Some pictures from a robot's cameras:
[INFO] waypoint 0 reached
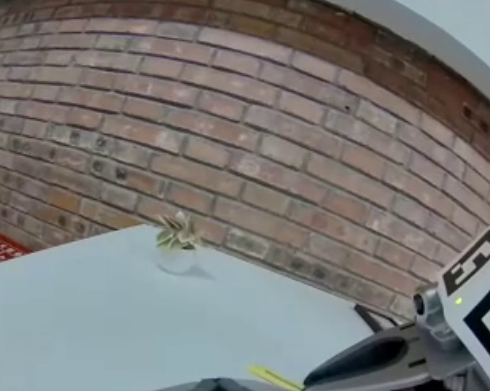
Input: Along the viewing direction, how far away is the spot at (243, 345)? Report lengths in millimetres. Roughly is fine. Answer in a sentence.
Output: The distance from the camera to the spot at (243, 345) is 217 mm.
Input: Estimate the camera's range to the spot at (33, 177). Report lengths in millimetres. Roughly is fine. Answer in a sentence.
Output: The camera sees the spot at (33, 177) at a depth of 586 mm.
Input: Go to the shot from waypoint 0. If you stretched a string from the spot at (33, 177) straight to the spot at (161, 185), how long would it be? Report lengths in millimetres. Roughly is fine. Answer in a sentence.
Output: Measured in 3D, the distance from the spot at (33, 177) to the spot at (161, 185) is 433 mm.
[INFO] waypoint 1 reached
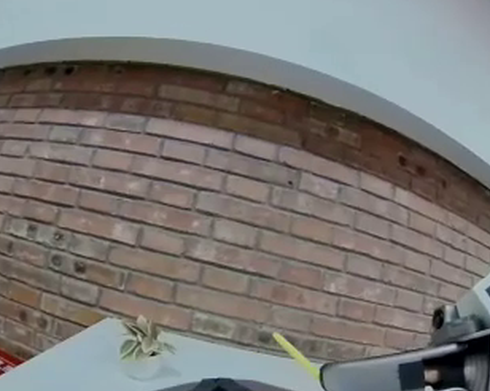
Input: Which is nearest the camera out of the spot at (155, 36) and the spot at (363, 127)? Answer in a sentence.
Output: The nearer to the camera, of the spot at (155, 36) and the spot at (363, 127), is the spot at (155, 36).
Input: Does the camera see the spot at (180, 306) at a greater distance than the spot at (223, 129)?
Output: No.
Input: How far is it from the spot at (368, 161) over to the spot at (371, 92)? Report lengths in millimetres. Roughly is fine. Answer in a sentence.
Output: The estimated distance from the spot at (371, 92) to the spot at (368, 161) is 194 mm.
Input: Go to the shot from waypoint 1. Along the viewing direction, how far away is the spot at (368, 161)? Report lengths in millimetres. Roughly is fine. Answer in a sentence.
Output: The spot at (368, 161) is at a depth of 689 mm.
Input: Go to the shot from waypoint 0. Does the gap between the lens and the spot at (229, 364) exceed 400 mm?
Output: No.
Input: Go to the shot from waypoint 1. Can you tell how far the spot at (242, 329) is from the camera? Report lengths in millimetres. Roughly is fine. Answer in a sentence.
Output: The distance from the camera to the spot at (242, 329) comes out to 517 mm.
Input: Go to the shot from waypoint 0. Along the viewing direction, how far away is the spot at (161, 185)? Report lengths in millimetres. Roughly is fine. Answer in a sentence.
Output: Relative to the camera, the spot at (161, 185) sits at a depth of 581 mm.
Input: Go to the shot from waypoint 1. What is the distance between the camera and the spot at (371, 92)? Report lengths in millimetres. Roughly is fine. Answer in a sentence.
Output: The distance from the camera to the spot at (371, 92) comes out to 582 mm.
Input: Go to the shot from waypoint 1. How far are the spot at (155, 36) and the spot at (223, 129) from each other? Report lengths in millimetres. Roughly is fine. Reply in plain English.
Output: Straight-line distance, the spot at (155, 36) to the spot at (223, 129): 293 mm.
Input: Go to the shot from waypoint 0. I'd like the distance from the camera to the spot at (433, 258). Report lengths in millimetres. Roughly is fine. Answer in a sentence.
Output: The distance from the camera to the spot at (433, 258) comes out to 569 mm.
